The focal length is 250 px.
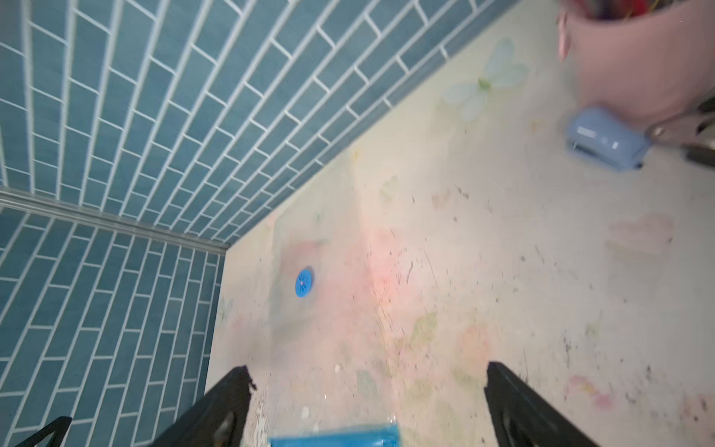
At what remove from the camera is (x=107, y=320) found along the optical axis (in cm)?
66.0

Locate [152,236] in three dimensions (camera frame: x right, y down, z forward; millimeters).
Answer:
(-663, 15, 800)

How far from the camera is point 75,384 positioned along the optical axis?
1.919ft

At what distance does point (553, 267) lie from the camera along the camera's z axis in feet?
0.812

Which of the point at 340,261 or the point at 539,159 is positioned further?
the point at 340,261

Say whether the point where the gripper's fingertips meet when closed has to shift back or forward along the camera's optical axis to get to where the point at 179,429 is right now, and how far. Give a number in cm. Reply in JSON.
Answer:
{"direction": "back", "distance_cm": 2.9}

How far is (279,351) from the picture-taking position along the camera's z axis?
52.2 centimetres

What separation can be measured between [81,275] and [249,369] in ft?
1.683

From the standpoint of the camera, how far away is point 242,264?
2.572ft

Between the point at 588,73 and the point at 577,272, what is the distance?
0.532 ft

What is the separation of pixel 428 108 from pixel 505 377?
0.423 metres

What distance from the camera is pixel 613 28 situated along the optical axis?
0.569ft

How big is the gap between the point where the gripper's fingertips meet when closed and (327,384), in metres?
0.364

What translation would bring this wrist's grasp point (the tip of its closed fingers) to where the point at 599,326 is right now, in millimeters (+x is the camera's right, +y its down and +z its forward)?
(203, 24, 118)

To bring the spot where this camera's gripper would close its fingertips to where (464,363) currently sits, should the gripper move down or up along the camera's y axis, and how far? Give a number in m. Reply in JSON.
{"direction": "down", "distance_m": 0.085}

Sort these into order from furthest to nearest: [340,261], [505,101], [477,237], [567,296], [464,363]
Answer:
[340,261], [505,101], [477,237], [464,363], [567,296]

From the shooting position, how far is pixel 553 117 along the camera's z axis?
11.23 inches

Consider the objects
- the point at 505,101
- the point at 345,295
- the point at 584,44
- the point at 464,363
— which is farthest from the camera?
the point at 345,295

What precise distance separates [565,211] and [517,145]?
0.094 metres

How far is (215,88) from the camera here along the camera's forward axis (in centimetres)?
45.4

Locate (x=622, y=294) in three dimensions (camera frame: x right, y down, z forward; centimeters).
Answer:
(21.9, 4.9, 21.0)

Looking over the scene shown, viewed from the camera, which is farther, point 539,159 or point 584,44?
point 539,159

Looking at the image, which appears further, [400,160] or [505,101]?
[400,160]

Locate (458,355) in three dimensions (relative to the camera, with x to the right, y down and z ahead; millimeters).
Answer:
(110, 130, 284)

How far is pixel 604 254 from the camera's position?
0.224 meters

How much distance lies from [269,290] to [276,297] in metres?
0.041

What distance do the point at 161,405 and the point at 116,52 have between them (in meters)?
0.767
